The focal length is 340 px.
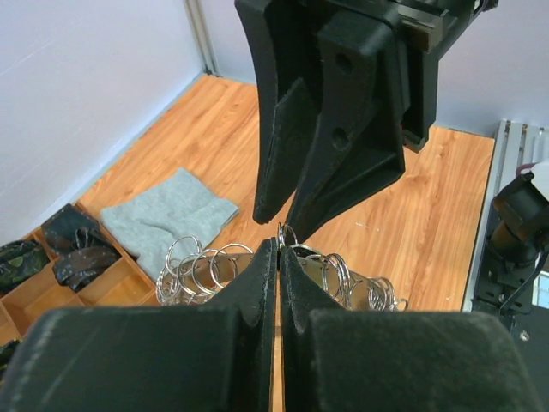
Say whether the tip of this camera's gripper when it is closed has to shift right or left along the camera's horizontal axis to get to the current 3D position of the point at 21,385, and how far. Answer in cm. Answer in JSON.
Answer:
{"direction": "left", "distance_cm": 2.3}

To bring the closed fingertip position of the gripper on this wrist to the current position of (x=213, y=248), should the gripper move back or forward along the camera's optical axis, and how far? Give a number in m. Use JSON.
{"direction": "forward", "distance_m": 0.420}

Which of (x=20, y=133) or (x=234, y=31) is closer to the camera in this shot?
(x=20, y=133)

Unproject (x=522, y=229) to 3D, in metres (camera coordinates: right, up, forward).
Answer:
(0.303, -0.026, 0.413)

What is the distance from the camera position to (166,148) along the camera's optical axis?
72.9 centimetres

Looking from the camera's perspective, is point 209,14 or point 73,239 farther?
point 209,14

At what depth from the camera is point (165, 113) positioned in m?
0.803

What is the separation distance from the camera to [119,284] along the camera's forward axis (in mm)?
540

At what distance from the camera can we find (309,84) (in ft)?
0.537

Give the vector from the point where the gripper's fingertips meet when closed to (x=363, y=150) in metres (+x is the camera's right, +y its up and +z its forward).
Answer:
(0.042, 0.048, 0.017)

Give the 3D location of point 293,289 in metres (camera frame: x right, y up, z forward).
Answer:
(0.004, -0.022, 0.092)

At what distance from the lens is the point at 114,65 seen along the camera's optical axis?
2.230 feet

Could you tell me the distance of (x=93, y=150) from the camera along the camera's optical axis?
2.292 feet

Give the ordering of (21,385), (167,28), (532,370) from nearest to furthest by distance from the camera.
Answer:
(21,385)
(532,370)
(167,28)

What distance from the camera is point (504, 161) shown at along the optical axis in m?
0.621

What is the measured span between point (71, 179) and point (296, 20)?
0.688 metres

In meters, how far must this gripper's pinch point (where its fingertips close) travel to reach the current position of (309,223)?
0.034

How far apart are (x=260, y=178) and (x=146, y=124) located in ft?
2.308

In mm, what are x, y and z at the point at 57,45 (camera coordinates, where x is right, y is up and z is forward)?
(-384, 284, 573)

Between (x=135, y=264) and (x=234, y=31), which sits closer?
(x=135, y=264)

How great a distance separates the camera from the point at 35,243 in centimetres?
52.8

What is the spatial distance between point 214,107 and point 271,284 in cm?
76.7

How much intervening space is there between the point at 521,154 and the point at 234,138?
0.567 m

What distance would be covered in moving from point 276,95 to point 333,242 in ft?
1.391

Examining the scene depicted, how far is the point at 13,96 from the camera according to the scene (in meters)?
0.539

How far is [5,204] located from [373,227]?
638 mm

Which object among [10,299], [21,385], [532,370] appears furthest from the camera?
[10,299]
